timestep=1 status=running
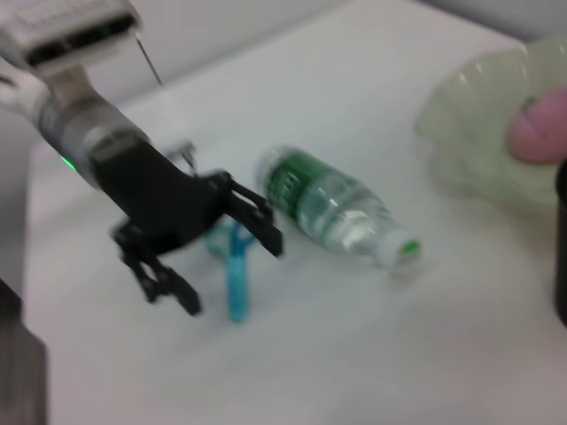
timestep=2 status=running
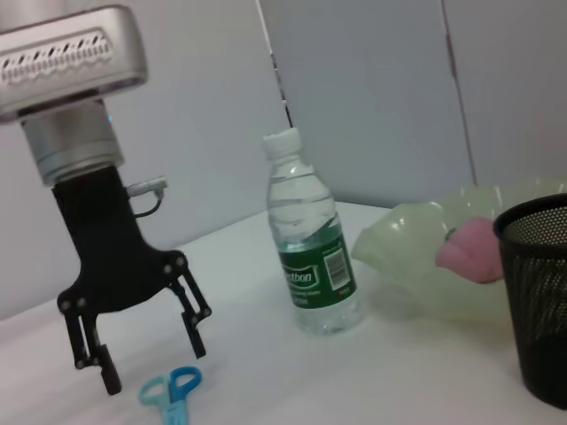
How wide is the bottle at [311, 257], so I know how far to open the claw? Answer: 5.8 centimeters
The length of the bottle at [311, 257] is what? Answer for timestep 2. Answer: 17.6 centimeters
